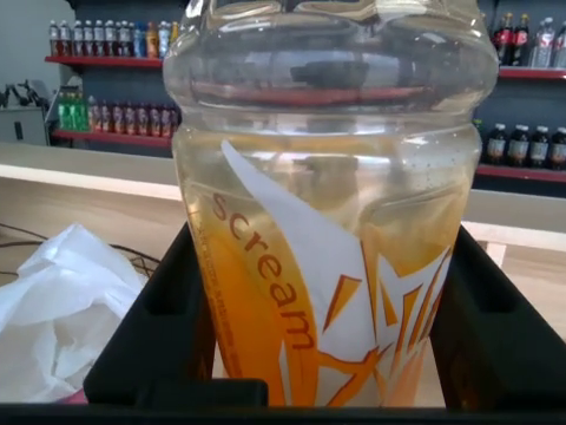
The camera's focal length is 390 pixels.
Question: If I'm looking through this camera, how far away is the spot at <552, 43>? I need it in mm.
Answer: Estimated at 1577 mm.

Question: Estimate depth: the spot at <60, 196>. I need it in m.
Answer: I'd estimate 0.631 m.

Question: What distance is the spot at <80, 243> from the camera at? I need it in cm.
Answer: About 35.9 cm from the camera.

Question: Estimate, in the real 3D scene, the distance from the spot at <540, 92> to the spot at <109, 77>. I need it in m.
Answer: roughly 2.305 m

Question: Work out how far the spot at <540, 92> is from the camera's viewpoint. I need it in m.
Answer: 1.760 m.

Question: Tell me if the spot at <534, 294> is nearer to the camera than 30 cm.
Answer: no

